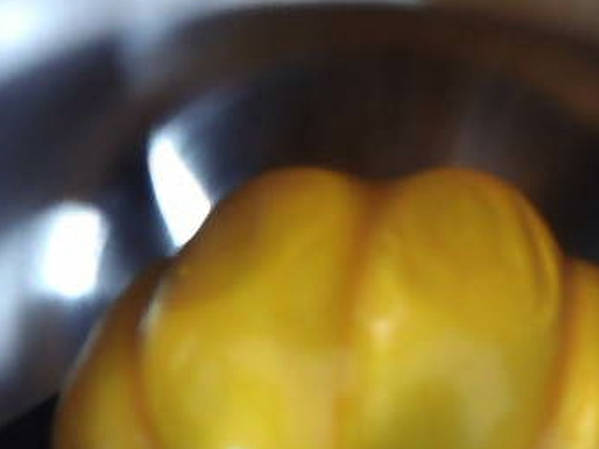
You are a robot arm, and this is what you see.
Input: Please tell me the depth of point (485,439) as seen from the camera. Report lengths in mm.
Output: That's 63 mm.
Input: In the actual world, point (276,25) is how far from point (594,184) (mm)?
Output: Around 58 mm, point to point.
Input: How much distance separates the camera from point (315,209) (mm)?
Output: 77 mm from the camera.
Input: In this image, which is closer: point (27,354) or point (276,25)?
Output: Point (276,25), I think.
